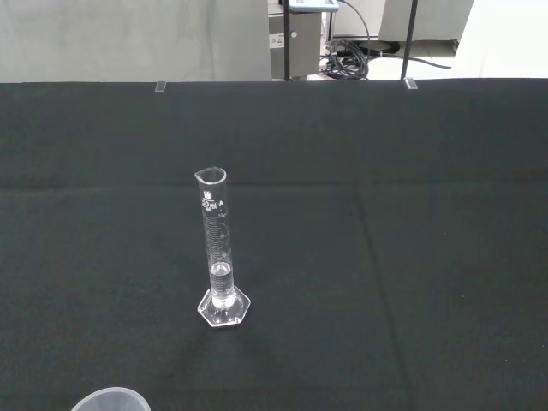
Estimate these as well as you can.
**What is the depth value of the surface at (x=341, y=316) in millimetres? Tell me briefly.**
Estimated at 612 millimetres.

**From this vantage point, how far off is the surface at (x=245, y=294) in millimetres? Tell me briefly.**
The depth is 633 millimetres.

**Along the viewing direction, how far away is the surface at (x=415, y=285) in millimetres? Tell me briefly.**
The depth is 649 millimetres.

